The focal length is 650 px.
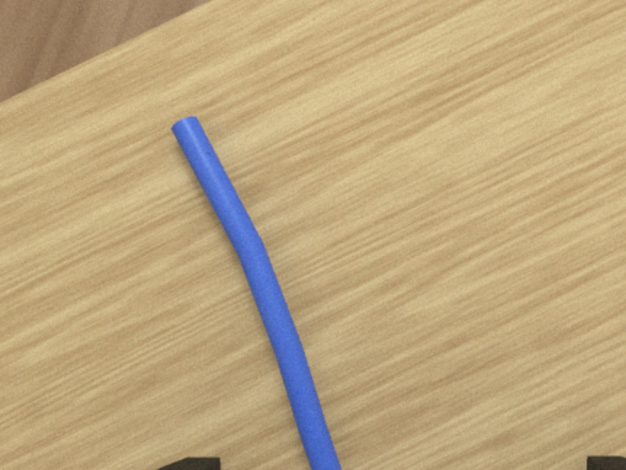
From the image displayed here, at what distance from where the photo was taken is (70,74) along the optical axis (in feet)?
0.550

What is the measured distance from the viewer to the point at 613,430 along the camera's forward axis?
148 millimetres

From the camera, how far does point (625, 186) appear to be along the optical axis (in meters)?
0.151

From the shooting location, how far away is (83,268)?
165 mm

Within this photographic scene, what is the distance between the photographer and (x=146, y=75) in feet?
0.543

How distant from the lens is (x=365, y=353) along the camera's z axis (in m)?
0.156

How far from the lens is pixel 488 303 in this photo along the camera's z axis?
0.502ft

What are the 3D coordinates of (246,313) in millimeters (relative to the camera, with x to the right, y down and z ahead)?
(-16, 19, 159)

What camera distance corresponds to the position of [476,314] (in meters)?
0.153

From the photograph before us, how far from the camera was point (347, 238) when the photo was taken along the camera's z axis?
158 mm

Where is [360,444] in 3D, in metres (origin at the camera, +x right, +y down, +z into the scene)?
(0.012, 0.050, 0.155)
